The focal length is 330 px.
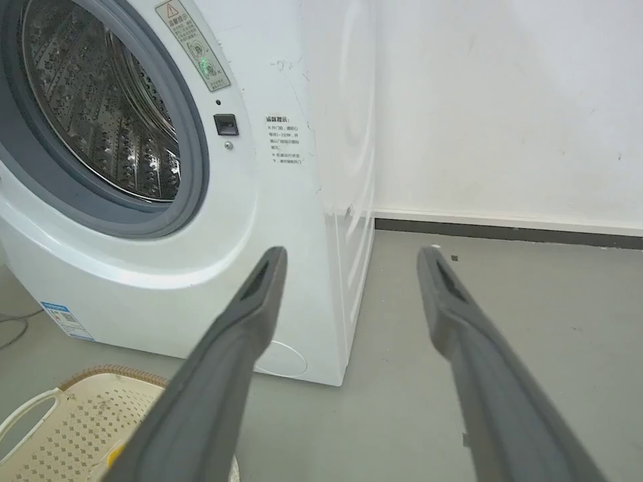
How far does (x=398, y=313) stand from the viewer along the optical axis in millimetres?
724

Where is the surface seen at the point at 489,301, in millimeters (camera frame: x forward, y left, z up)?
(720, -382, -138)

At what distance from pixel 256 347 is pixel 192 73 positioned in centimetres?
31.8

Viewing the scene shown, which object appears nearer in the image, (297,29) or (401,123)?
(297,29)

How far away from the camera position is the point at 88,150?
65.2cm

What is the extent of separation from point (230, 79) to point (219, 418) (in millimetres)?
317

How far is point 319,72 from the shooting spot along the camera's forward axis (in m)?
0.300

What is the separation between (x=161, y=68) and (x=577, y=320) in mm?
842

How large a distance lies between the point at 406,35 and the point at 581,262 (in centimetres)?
69.1

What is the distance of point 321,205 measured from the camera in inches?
13.75

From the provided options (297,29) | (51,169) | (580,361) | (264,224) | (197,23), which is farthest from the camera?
(580,361)

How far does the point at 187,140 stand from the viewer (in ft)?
1.187

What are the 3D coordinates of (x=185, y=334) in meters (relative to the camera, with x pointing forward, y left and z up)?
(0.591, 0.238, -0.163)

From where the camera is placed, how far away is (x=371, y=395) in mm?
587

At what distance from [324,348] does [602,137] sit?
74.4 cm

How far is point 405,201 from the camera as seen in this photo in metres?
0.890

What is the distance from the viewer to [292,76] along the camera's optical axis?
277 mm

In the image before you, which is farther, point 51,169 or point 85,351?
point 85,351

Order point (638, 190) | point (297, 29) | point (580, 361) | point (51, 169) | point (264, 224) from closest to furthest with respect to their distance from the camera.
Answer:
point (297, 29), point (264, 224), point (51, 169), point (580, 361), point (638, 190)

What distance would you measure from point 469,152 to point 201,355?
824mm

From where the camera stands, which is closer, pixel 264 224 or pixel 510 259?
pixel 264 224

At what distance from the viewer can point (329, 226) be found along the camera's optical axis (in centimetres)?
38.7

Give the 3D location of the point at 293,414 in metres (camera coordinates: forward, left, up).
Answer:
(0.577, 0.048, -0.303)
